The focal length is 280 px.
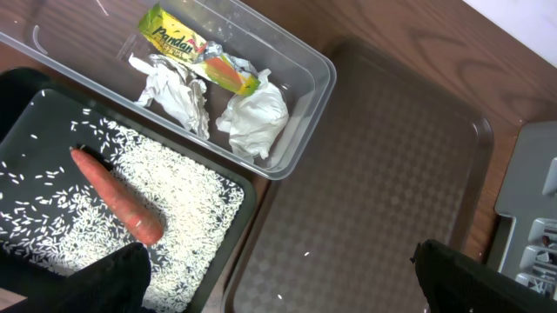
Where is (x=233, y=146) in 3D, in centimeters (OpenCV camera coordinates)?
(-5.4, -1.2, 32.6)

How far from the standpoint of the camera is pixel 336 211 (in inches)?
14.76

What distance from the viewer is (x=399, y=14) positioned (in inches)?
16.59

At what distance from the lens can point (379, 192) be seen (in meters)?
0.393

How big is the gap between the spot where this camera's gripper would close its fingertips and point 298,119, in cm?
22.7

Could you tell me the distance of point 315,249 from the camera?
364 mm

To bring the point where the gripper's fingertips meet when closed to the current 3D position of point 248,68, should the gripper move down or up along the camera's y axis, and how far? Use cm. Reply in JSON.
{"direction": "up", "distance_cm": 12.3}

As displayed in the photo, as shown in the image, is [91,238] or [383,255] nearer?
[91,238]

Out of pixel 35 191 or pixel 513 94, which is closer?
pixel 35 191

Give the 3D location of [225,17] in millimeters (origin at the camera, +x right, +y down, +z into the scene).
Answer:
(-55, -140, 283)

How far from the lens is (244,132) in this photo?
329mm

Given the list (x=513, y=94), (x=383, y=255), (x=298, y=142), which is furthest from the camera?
(x=513, y=94)

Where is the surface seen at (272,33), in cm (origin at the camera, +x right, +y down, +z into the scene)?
(-0.8, -12.0, 27.4)

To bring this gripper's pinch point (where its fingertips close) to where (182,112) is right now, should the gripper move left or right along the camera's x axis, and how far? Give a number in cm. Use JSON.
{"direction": "left", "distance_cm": 10.6}

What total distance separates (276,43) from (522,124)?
18.00 inches

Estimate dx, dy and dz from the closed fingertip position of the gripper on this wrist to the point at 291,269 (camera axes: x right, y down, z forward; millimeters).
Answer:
(15, 108, 260)

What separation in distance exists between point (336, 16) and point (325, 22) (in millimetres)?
19

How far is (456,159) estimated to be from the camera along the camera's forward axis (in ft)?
1.413

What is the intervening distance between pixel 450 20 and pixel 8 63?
1.929 feet

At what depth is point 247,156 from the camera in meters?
0.330

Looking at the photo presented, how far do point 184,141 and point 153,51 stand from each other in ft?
0.354

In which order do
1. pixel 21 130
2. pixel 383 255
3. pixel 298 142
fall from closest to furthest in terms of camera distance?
pixel 298 142
pixel 21 130
pixel 383 255

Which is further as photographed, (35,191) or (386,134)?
(386,134)

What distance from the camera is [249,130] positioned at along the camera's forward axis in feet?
1.081

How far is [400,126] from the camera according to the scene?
16.10 inches

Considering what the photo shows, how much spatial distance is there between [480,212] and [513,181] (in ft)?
0.237

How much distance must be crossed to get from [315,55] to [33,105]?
11.70 inches
